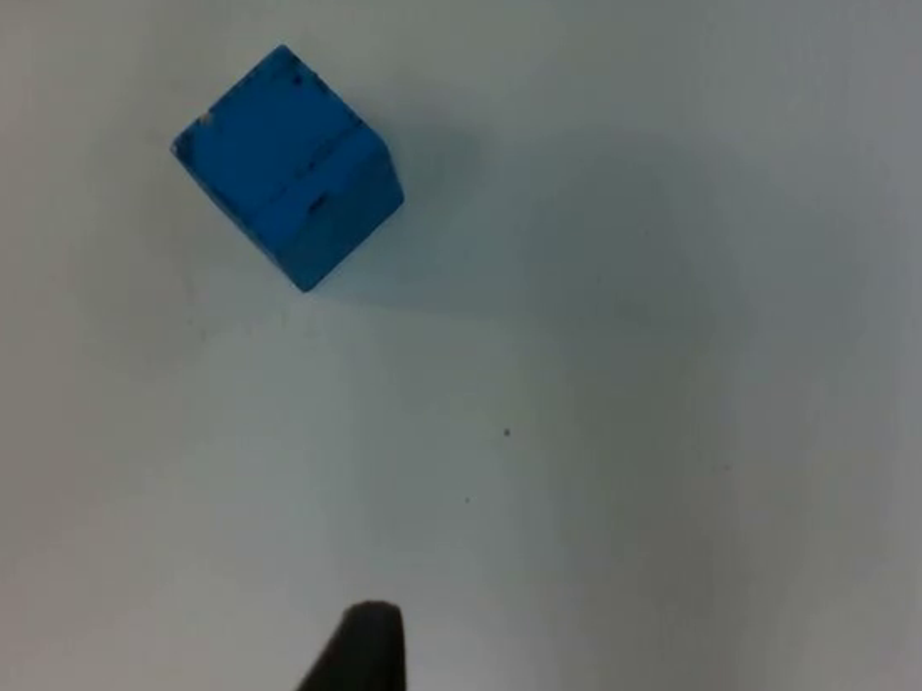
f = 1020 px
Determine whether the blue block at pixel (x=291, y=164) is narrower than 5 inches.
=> Yes.
